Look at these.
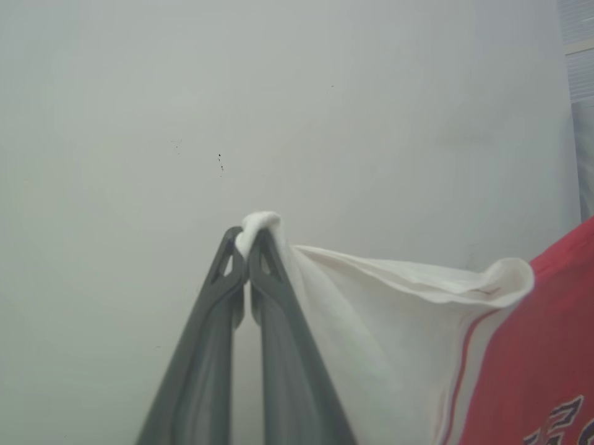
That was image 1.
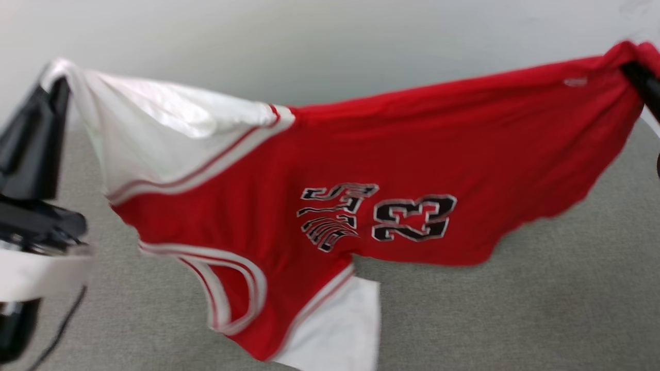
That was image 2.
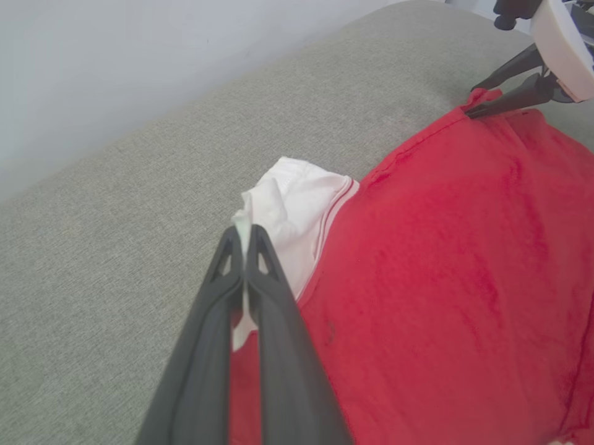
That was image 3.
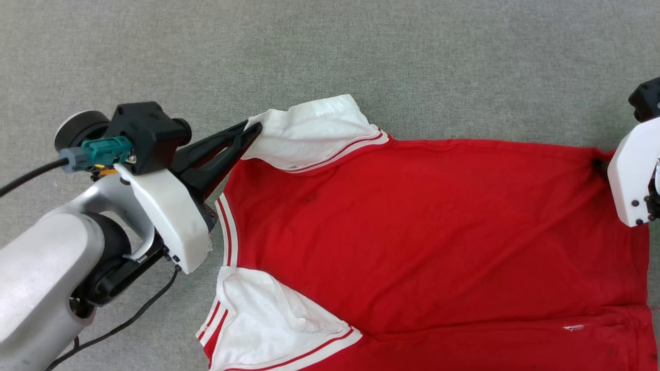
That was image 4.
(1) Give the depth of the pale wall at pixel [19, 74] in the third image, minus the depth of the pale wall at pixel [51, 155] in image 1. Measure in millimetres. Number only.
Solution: -200
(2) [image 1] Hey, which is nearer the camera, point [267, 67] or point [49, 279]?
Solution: point [49, 279]
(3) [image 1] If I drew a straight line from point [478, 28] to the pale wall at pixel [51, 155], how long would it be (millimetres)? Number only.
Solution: 1099
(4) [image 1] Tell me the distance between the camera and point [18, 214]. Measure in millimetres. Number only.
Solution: 509
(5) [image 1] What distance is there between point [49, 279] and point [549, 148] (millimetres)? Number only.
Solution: 1372
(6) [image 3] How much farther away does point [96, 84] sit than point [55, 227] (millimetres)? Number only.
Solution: 165
